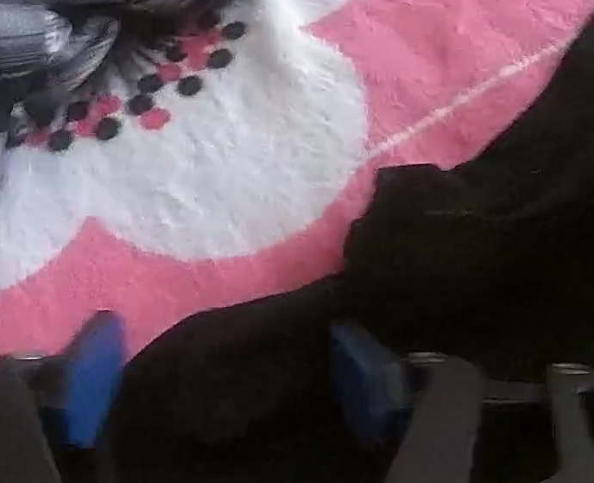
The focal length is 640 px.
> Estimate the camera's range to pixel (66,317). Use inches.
6.4
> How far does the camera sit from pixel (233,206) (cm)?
18.0
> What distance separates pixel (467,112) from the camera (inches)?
7.6
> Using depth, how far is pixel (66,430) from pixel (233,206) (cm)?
10.4
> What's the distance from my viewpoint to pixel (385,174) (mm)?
171
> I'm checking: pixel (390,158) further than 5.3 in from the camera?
Yes
